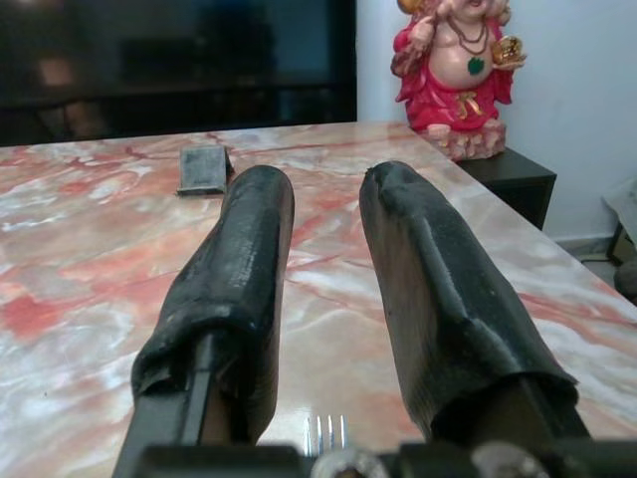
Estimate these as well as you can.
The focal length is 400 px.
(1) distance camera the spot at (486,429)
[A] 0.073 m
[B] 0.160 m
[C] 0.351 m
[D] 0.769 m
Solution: A
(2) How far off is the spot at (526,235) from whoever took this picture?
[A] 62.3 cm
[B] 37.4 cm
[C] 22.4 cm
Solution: B
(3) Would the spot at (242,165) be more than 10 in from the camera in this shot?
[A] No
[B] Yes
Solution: B
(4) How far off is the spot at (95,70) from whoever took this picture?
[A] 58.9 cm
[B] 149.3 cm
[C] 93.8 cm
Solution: C
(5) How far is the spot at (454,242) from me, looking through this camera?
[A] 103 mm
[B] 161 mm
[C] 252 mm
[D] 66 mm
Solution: D
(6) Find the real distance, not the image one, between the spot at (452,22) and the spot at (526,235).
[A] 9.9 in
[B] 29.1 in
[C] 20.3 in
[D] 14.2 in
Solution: B
